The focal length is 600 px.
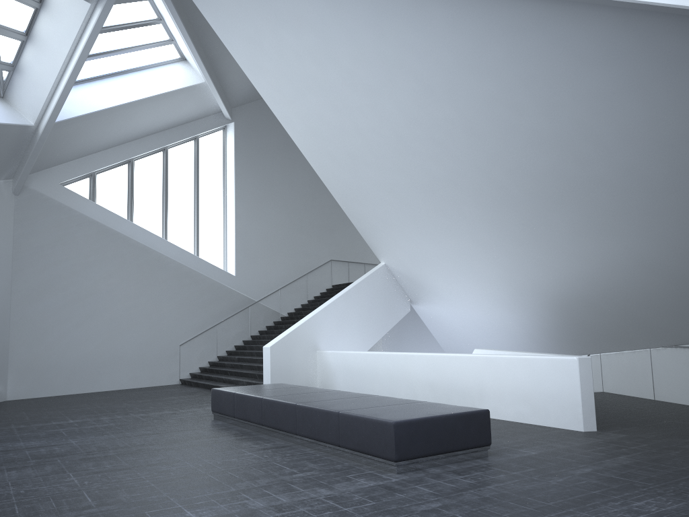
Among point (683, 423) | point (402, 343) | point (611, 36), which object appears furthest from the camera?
point (402, 343)

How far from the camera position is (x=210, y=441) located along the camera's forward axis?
8912 millimetres

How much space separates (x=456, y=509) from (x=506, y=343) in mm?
13090

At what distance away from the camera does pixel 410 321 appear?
26210mm

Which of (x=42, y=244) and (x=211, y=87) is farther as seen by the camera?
(x=211, y=87)

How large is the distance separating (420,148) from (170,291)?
1120 centimetres

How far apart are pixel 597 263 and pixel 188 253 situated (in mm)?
13779

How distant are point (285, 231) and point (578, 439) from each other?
56.4 feet

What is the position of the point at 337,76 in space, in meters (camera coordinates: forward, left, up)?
(11.90, 0.14, 3.63)

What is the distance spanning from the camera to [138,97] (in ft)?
58.1

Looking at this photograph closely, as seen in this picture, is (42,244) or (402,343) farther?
(402,343)

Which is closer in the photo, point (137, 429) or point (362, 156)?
point (137, 429)

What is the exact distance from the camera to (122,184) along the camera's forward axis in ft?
64.4

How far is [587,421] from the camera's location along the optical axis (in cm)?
884

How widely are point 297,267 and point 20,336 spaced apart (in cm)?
1079

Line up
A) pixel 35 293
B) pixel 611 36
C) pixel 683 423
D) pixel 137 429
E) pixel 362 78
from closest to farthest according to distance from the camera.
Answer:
pixel 611 36 → pixel 683 423 → pixel 137 429 → pixel 362 78 → pixel 35 293

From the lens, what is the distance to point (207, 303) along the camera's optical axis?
20898 millimetres

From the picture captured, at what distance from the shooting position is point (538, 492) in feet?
18.6

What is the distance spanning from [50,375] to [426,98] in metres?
13.0

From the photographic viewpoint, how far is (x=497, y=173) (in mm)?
10944

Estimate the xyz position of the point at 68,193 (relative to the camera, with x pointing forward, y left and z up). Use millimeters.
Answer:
(17638, 8165, 1919)

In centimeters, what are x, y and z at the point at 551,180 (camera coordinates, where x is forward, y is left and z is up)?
(1006, -349, 132)

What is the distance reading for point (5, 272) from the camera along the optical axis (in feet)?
52.4
